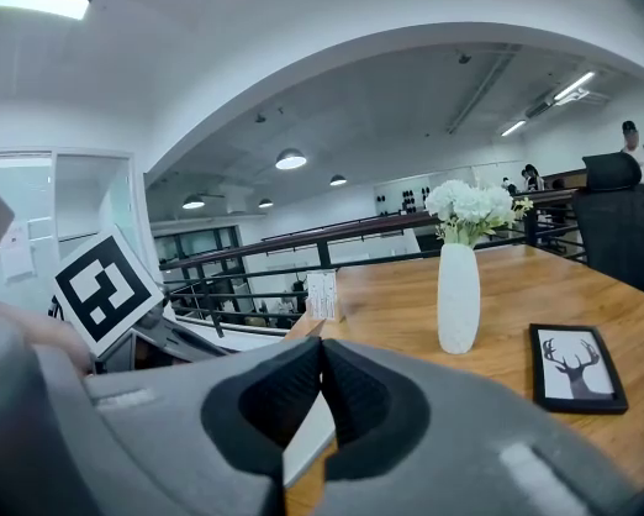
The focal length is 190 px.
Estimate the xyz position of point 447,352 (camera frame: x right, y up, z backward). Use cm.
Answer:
(23.9, -18.3, -30.3)

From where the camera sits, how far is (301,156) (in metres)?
2.748

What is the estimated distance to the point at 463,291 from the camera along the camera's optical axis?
0.267m

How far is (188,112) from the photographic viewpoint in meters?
1.272

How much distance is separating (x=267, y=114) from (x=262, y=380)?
386.7cm

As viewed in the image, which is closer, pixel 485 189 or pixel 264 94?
pixel 485 189

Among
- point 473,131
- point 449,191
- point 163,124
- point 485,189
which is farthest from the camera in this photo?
point 473,131

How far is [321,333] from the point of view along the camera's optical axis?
1.543 ft

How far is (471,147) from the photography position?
4218mm

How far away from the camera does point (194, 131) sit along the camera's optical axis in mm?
1334

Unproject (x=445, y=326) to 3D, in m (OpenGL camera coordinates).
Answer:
(0.227, -0.128, -0.300)

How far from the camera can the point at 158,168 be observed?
168.7 centimetres

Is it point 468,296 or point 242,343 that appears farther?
point 242,343

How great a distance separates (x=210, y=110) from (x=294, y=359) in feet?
6.439

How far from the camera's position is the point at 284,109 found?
273.7cm

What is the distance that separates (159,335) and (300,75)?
166.1cm

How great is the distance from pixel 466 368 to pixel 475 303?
0.376 feet

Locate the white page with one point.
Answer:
(311,433)
